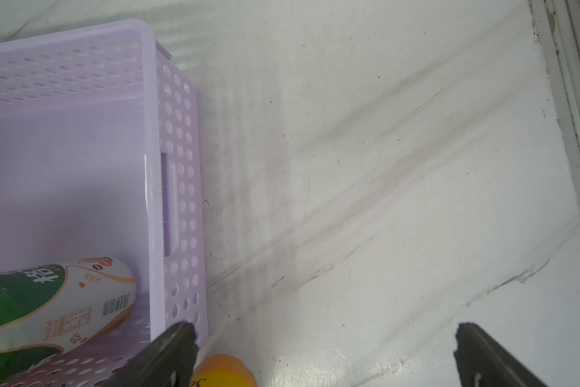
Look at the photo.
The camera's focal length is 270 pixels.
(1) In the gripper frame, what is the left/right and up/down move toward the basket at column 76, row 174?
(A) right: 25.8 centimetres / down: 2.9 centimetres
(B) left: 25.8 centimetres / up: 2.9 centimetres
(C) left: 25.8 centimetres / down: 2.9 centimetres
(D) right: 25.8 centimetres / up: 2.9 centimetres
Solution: C
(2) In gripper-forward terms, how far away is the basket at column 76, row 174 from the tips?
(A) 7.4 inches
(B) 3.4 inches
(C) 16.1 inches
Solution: A
